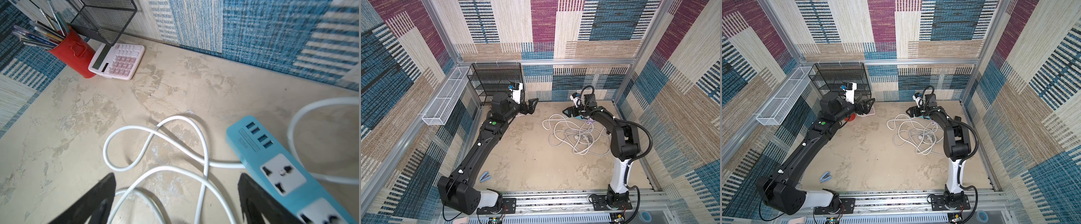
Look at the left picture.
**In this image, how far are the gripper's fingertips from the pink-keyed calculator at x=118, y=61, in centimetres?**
39.1 cm

